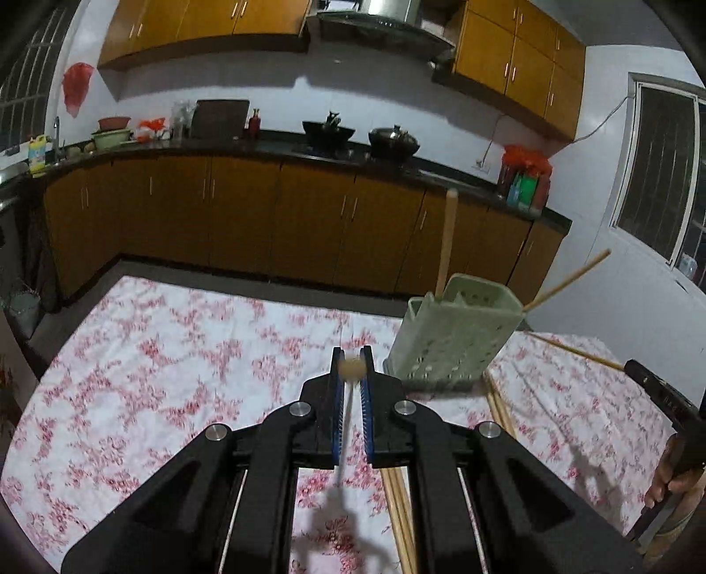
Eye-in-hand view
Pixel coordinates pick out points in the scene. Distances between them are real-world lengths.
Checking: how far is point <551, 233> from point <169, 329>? About 81.8 inches.
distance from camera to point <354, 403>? About 11.6 inches.
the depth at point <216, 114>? About 56.2 inches.
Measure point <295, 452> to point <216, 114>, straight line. About 81.0 inches.
